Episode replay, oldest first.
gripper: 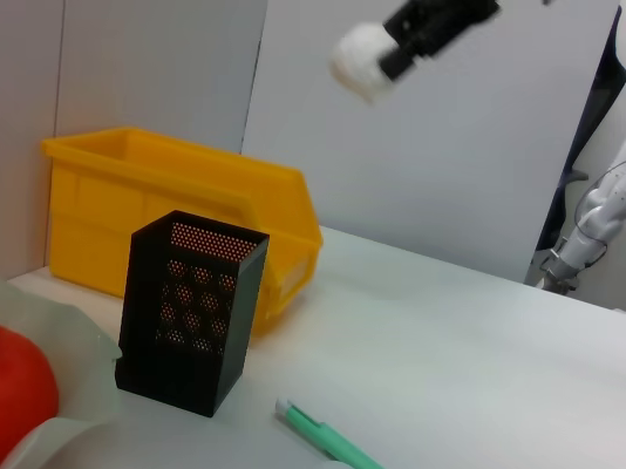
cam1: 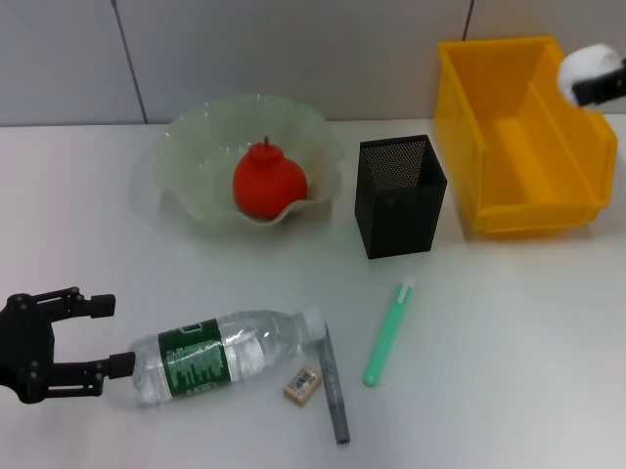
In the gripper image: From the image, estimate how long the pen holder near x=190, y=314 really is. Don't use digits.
One hundred thirty millimetres
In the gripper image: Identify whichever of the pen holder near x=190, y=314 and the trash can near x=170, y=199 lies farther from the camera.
The trash can
